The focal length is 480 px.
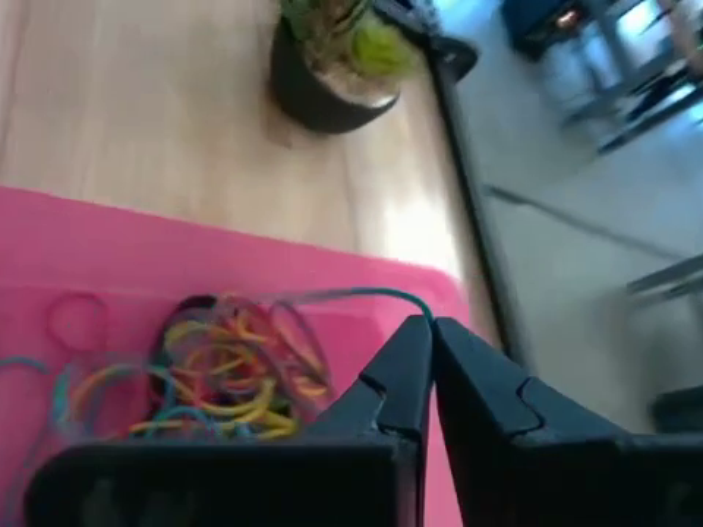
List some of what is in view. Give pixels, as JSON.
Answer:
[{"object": "blue-grey band", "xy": [368, 290]}]

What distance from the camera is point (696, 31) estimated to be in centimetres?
252.1

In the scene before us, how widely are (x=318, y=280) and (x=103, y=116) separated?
0.154 meters

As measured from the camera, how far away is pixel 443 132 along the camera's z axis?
1.624 feet

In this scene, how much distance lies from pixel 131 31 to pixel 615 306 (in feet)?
8.884

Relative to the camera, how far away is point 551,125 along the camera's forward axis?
2943 mm

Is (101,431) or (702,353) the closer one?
(101,431)

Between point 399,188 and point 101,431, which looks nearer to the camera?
point 101,431

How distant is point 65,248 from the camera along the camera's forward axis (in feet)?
0.697

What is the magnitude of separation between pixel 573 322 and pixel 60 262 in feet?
7.507

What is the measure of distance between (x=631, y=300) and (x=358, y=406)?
3.034 m

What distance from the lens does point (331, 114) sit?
34.9 centimetres

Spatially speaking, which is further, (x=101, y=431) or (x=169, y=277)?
(x=169, y=277)

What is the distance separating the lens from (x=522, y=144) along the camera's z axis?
8.482 ft

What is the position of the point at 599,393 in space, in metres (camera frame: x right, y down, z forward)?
(1.126, 0.588, 2.064)

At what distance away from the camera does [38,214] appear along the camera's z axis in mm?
188

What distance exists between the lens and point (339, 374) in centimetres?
30.3

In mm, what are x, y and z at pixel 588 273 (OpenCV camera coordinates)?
(1273, 51, 2454)
